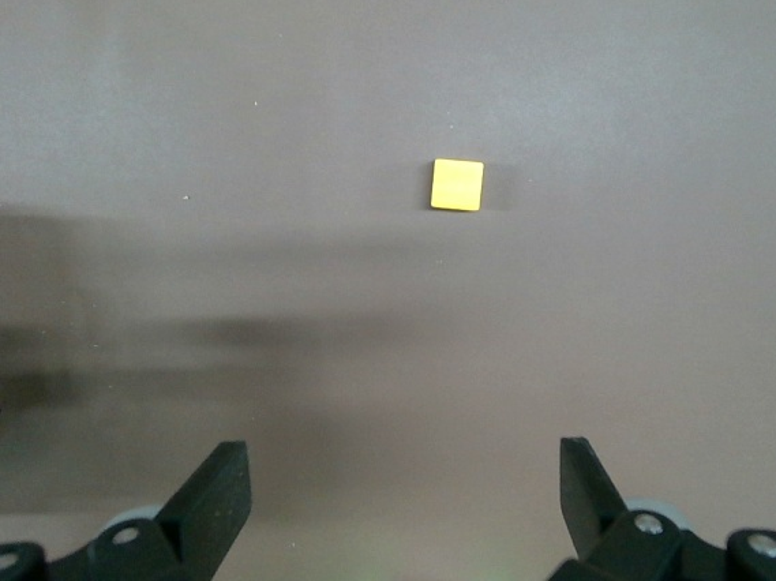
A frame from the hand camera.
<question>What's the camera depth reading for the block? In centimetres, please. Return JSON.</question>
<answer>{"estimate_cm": 54.5}</answer>
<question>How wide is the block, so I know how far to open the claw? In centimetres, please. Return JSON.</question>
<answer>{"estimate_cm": 4.9}</answer>
